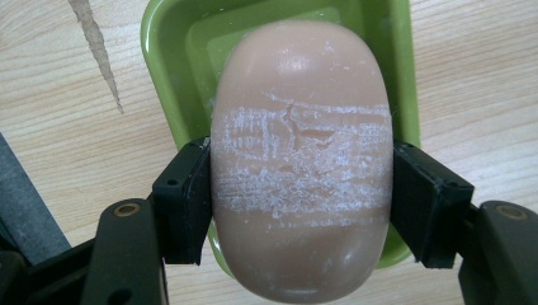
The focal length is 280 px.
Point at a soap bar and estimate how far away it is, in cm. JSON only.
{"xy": [301, 127], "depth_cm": 6.9}
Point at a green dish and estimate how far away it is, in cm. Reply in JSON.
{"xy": [193, 29], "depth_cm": 11.8}
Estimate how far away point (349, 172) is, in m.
0.07
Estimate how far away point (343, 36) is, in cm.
7.5
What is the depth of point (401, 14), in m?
0.09
